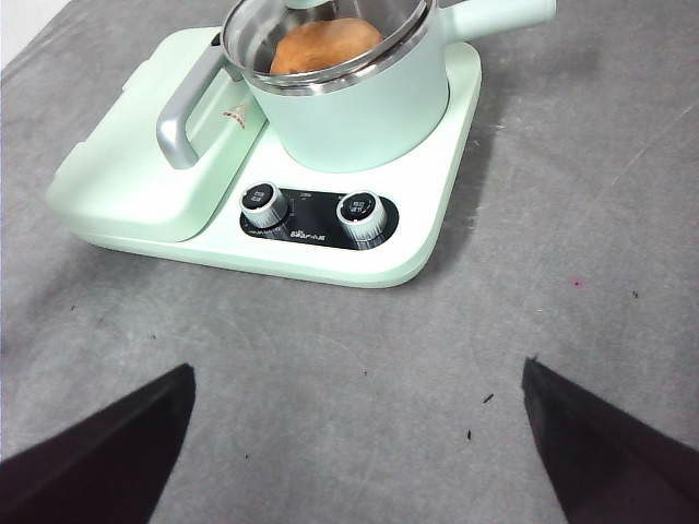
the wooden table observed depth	Not in view.
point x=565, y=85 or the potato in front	The potato.
